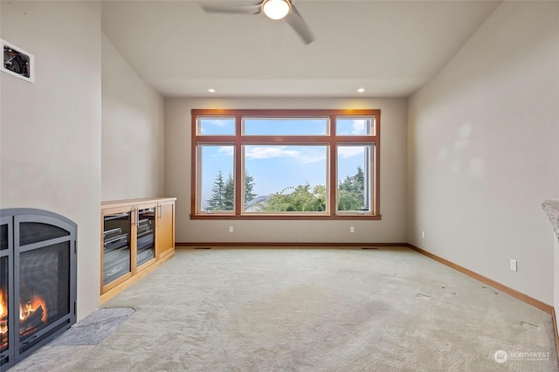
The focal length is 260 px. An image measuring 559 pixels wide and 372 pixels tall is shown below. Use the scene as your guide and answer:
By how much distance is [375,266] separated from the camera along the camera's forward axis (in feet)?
12.5

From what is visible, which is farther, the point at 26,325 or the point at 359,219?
the point at 359,219

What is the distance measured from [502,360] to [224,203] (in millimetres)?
4476

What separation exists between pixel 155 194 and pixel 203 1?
3.28 metres

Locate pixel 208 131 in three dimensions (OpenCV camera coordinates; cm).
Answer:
(-146, -112, 525)

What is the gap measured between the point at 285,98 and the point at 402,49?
7.31 ft

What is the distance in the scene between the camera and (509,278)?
2.82m

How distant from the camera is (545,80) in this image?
2.44 metres

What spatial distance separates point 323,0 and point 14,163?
3.18 metres

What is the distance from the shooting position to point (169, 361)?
1.69m

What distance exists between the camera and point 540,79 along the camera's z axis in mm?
2482

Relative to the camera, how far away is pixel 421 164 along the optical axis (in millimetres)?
4637

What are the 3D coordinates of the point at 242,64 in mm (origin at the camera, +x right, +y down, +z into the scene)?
(-564, -1852, 3879)

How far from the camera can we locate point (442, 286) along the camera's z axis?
304 cm

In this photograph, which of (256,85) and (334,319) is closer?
(334,319)

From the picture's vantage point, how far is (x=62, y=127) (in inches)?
79.8

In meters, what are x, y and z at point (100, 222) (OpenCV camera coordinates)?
(-1.74, 0.35, 2.47)

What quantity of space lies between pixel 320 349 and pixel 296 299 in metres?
0.85

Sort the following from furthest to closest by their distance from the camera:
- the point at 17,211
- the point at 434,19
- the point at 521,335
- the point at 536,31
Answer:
the point at 434,19
the point at 536,31
the point at 521,335
the point at 17,211

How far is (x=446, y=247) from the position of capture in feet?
12.9

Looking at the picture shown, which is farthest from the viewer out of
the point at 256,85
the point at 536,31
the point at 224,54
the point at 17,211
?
the point at 256,85

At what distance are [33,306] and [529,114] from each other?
4.62 meters
